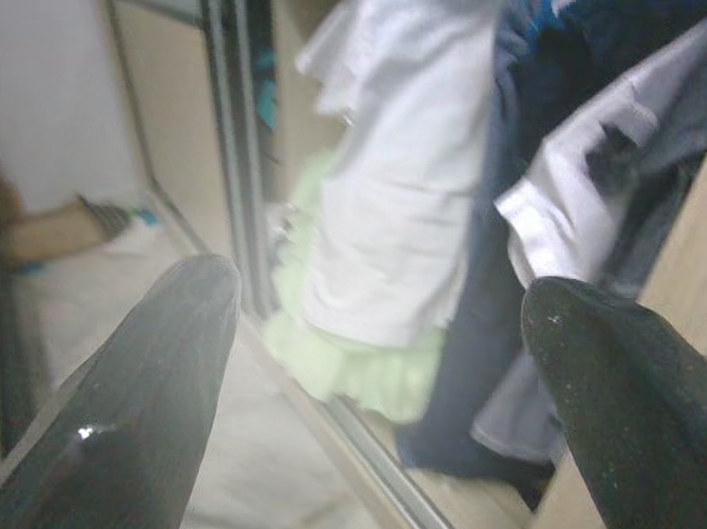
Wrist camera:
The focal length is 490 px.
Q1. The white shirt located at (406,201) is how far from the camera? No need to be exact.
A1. 66 cm

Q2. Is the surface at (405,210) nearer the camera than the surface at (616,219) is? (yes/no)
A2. no

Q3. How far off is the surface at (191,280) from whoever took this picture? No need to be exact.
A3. 8 cm

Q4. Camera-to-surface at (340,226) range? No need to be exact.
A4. 68 cm

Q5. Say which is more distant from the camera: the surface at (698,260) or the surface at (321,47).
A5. the surface at (321,47)

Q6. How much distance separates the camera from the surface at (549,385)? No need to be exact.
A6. 9 cm

